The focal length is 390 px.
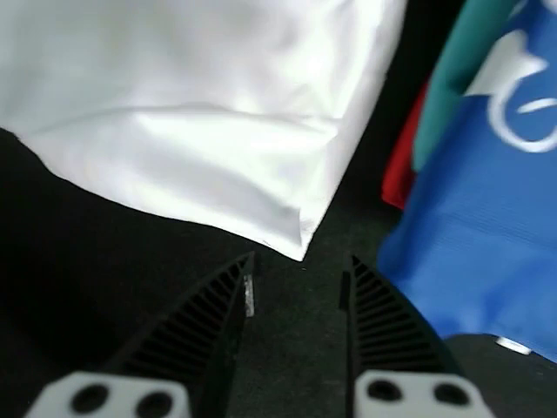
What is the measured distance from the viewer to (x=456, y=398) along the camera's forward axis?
0.242ft

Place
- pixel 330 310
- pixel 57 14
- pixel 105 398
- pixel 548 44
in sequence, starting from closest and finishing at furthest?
pixel 105 398
pixel 548 44
pixel 57 14
pixel 330 310

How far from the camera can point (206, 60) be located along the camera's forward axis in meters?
0.183

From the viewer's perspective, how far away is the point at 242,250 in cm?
22.6

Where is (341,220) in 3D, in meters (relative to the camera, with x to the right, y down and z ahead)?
(0.037, 0.009, 0.215)

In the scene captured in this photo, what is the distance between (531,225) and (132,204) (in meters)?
0.181

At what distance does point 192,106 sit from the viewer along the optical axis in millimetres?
191

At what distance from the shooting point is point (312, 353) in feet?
0.823

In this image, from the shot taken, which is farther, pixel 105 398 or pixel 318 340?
pixel 318 340

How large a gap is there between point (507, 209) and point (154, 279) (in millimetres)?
183

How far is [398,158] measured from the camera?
0.608ft

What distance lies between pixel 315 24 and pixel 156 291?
0.554 ft

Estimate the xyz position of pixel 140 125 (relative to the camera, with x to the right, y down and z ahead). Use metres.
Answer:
(-0.065, -0.038, 0.192)

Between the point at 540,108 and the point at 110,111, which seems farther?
the point at 110,111

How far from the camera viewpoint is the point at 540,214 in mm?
146

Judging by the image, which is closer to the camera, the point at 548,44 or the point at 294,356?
the point at 548,44

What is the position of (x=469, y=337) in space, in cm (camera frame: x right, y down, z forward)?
(11.9, 8.1, 24.1)

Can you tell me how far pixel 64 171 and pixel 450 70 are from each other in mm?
185

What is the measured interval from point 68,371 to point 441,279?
0.786ft

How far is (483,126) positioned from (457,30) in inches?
1.78

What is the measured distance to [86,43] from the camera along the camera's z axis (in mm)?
181

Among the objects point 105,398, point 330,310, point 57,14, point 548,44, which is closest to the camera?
point 105,398

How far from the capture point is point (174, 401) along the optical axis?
0.071 meters
